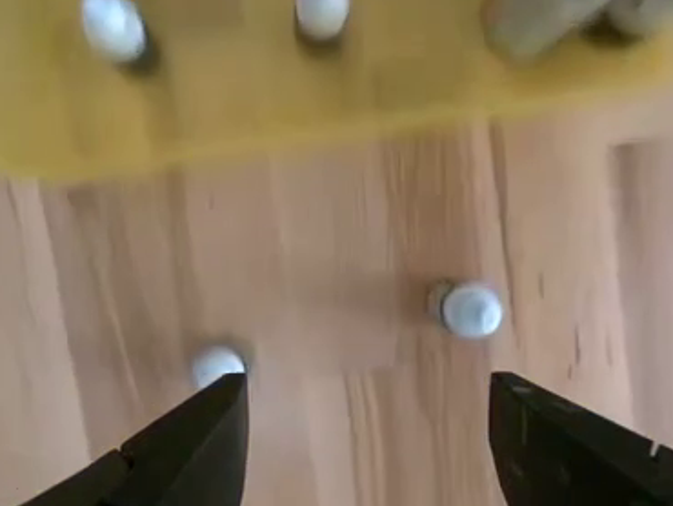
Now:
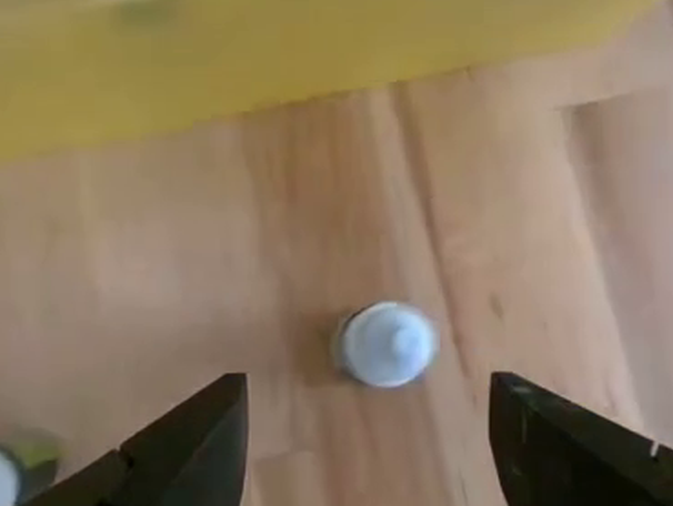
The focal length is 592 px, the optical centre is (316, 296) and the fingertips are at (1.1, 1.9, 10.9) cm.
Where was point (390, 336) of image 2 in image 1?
[477, 312]
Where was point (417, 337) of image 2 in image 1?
[493, 315]
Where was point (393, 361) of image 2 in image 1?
[474, 324]
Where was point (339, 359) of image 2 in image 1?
[432, 308]
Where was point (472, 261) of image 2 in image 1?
[528, 249]
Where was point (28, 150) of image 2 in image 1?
[242, 157]
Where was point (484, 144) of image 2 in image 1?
[548, 169]
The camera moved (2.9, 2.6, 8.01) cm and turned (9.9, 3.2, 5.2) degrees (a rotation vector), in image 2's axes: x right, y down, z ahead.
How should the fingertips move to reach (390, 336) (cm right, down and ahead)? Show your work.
Match in image 1: (477, 312)
Lens distortion: small
With the camera's turn undone = (477, 312) rotated by (-9.9, -3.2, -5.2) degrees = (450, 401)
Disparity in y = 401 − 336 = 65 px
Pixels from centre = 401 − 296 = 105 px
Depth = (focal length × move down − pixels from centre × move ahead) ÷ disparity = (592 × 2.6 − 105 × 8.01) ÷ 65 = (1539.2 − 841.05) ÷ 65 = 698.15 ÷ 65 = 10.7 cm
Right of the camera = (x − centre x) × depth ÷ focal length = (390 − 316) × 10.7 ÷ 592 = 1.3 cm
Down from the camera = (y − centre y) × depth ÷ focal length = (336 − 296) × 10.7 ÷ 592 = 0.7 cm
From the fingertips = (right, down, depth) − fingertips = (1.3, 0.7, 10.7) − (1.1, 1.9, 10.9) = (0.2, -1.2, -0.2) cm
Between the fingers? maybe
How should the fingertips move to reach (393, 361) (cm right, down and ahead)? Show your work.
Match in image 1: (474, 324)
Lens distortion: small
With the camera's turn undone = (474, 324) rotated by (-9.9, -3.2, -5.2) degrees = (449, 414)
Disparity in x = 449 − 393 = 56 px
Pixels from centre = 449 − 316 = 133 px
Depth = (focal length × move right − pixels from centre × move ahead) ÷ disparity = (592 × 2.9 − 133 × 8.01) ÷ 56 = (1716.8 − 1065.33) ÷ 56 = 651.47 ÷ 56 = 11.6 cm
Right of the camera = (x − centre x) × depth ÷ focal length = (393 − 316) × 11.6 ÷ 592 = 1.5 cm
Down from the camera = (y − centre y) × depth ÷ focal length = (361 − 296) × 11.6 ÷ 592 = 1.3 cm
From the fingertips = (right, down, depth) − fingertips = (1.5, 1.3, 11.6) − (1.1, 1.9, 10.9) = (0.4, -0.6, 0.7) cm
Between the fingers? maybe
